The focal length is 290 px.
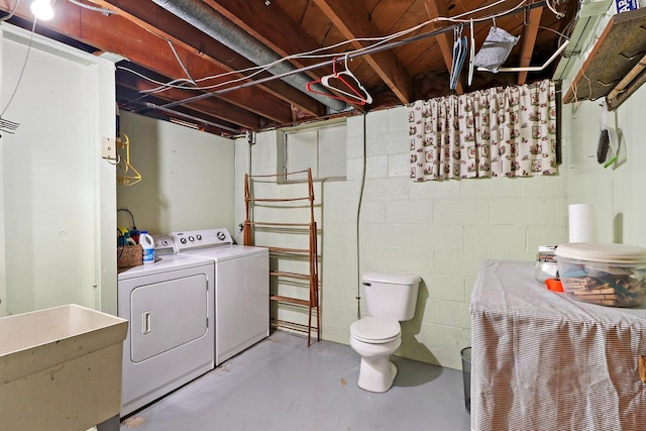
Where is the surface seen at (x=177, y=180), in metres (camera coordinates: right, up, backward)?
(-1.43, 0.35, -2.84)

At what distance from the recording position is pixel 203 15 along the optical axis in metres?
1.42

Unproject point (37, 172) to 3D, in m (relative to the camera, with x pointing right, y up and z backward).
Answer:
(-1.58, 0.24, -1.60)

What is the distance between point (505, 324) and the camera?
762mm

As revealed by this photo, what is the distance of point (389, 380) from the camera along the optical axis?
214 cm

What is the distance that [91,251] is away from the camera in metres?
1.80

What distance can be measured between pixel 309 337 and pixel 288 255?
33.5 inches

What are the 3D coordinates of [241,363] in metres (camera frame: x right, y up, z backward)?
(-0.70, -1.28, -2.50)

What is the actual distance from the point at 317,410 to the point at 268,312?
4.32 ft

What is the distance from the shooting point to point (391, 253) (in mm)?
2615

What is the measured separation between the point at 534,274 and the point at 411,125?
163 cm

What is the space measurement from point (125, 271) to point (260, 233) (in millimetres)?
1485

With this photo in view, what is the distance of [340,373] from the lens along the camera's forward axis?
7.64ft

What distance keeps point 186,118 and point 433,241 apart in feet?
9.00

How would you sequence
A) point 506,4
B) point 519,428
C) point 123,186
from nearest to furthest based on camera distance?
1. point 519,428
2. point 506,4
3. point 123,186

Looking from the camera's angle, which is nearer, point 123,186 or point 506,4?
point 506,4

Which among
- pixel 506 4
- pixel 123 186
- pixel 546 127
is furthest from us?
pixel 123 186

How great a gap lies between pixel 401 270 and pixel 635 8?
6.65 ft

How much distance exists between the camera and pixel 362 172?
2725 millimetres

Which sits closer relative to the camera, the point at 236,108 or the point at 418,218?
the point at 418,218

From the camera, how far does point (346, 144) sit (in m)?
2.87

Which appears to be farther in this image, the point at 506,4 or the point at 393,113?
the point at 393,113

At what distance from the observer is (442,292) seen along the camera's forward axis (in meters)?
2.43
